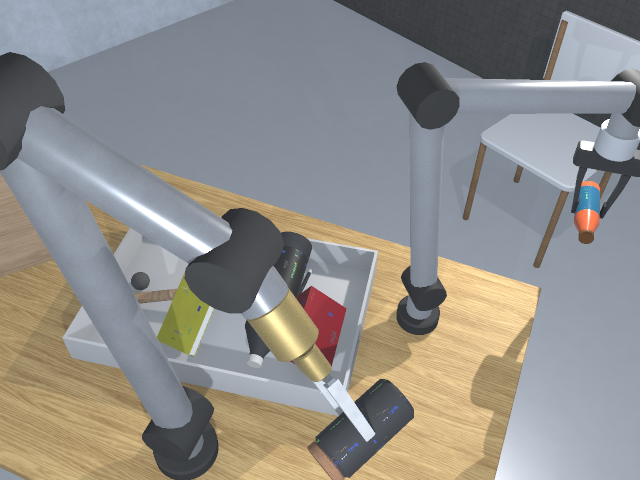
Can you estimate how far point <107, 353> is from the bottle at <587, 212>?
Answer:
1.05 metres
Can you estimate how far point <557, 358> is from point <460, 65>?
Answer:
2.00 metres
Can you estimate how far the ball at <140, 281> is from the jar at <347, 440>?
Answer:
0.78 metres
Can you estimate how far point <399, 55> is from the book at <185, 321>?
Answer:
2.89 metres
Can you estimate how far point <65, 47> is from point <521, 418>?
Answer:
3.11 metres
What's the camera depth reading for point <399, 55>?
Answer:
3.84 metres
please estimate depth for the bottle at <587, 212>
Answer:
1.35 metres
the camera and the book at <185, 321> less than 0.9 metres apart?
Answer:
nope
